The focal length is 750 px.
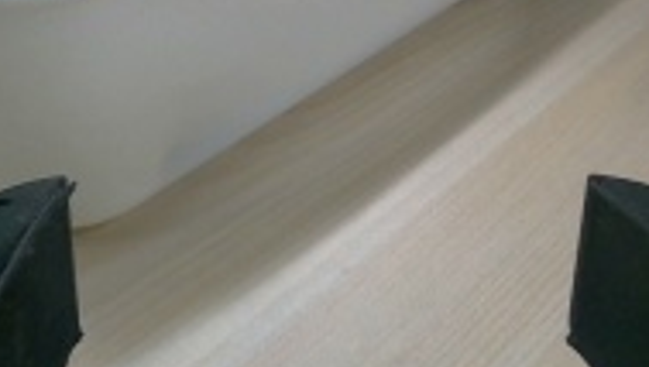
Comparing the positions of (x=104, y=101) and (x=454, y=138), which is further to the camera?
(x=454, y=138)

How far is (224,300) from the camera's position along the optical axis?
0.204 meters

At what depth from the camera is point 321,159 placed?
0.237 meters

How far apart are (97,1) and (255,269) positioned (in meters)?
0.096

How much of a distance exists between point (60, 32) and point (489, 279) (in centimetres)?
13.8

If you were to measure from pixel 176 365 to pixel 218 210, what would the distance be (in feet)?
0.161

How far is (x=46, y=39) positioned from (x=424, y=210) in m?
0.128

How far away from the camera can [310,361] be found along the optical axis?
197mm

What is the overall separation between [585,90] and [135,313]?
0.175 meters

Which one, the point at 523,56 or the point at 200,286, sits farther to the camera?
the point at 523,56

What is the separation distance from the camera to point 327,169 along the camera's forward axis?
235mm

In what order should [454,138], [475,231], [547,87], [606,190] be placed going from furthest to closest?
[547,87] > [454,138] > [475,231] > [606,190]

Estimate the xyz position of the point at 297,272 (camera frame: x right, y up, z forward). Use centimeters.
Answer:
(-0.8, -2.5, 21.2)

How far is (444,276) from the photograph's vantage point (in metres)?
0.218

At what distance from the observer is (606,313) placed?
0.095 metres

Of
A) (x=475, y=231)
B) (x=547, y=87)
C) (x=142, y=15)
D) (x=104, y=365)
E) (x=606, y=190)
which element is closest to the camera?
(x=606, y=190)

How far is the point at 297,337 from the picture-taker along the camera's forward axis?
201mm

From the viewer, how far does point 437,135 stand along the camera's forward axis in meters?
0.250

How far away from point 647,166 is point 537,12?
0.078m

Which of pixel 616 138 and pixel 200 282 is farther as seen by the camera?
pixel 616 138

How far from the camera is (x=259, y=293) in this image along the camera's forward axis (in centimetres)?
20.7

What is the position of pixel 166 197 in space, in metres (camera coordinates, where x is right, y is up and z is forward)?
(-0.048, -0.004, 0.221)

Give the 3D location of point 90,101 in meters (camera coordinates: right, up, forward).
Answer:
(-0.053, 0.019, 0.166)
